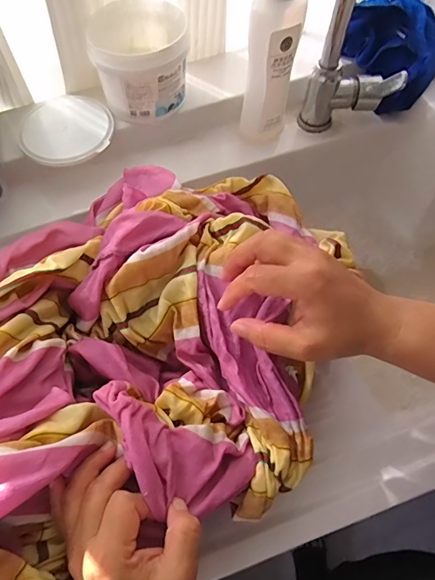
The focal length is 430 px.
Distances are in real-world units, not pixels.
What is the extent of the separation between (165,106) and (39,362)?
390 millimetres

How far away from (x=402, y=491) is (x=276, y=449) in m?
0.143

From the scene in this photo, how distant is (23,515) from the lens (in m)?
0.279

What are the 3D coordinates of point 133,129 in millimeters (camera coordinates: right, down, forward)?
(-118, -220, 595)

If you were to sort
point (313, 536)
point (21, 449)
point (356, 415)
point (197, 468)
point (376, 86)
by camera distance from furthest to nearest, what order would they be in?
1. point (376, 86)
2. point (356, 415)
3. point (313, 536)
4. point (197, 468)
5. point (21, 449)

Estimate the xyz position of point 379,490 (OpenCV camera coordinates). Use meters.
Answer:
(0.148, 0.186, 0.400)

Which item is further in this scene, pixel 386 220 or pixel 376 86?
pixel 386 220

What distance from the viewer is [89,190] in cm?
62.9

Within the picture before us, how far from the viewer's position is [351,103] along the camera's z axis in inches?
24.30

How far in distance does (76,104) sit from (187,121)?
155 millimetres

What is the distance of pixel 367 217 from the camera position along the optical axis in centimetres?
69.8

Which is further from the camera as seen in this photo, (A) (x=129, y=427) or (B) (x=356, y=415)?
(B) (x=356, y=415)

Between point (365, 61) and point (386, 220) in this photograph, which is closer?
point (365, 61)

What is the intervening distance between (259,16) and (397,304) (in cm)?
37.0

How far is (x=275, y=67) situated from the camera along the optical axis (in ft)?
1.781

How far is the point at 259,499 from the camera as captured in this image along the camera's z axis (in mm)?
336

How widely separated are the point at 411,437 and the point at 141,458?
0.284 metres

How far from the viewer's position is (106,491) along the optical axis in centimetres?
28.5

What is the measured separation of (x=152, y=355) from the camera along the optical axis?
16.53 inches

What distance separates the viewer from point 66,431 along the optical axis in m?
0.300

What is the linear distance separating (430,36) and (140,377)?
598mm

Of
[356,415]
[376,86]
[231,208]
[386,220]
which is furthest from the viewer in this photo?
[386,220]

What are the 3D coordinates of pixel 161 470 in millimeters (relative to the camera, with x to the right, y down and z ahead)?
(-41, 130, 300)
